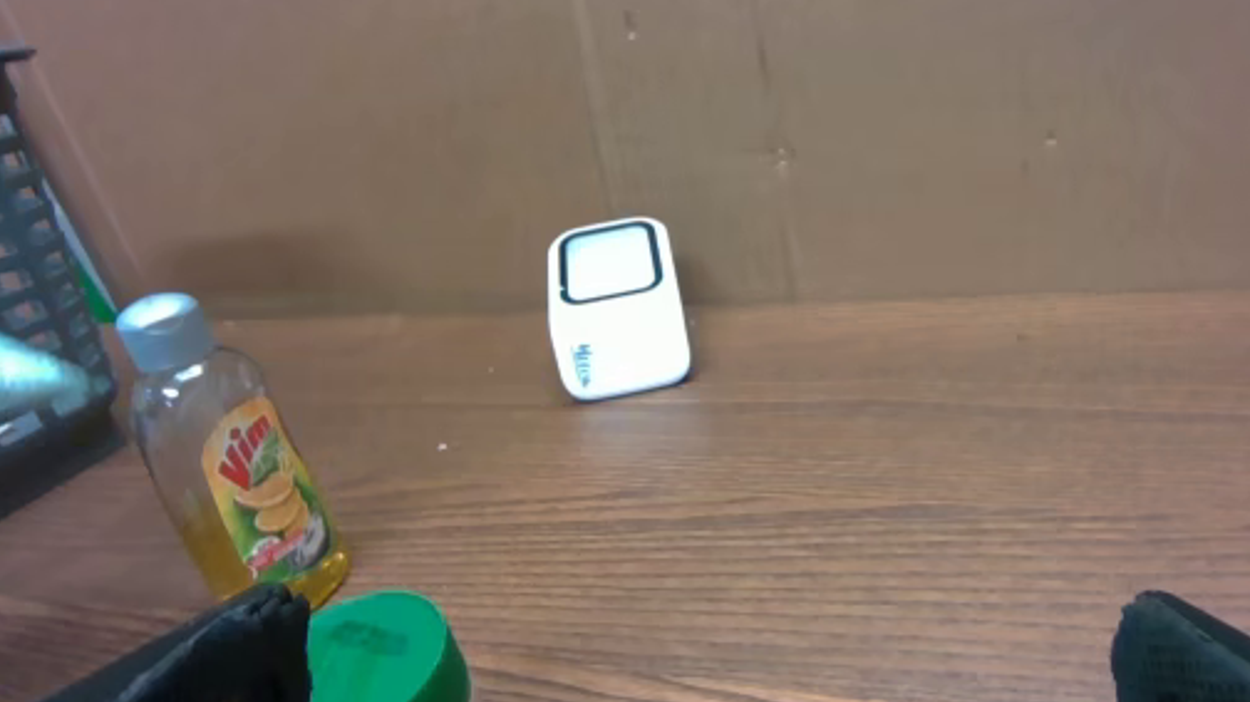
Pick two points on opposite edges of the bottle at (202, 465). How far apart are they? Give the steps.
Real size ≈ 6.1 cm
Endpoints: (157, 488), (282, 427)
Apparent size = sqrt((282 - 157)^2 + (488 - 427)^2) = 139 px
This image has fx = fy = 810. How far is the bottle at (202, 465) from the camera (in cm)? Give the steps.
Distance from the camera = focal length * real size / apparent size = 810 * 6.1 / 139 = 35.5 cm
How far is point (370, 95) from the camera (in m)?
0.697
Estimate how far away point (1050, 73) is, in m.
0.527
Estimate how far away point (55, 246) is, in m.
0.568
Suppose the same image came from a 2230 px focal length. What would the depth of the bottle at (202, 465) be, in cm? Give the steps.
Distance from the camera = focal length * real size / apparent size = 2230 * 6.1 / 139 = 97.9 cm
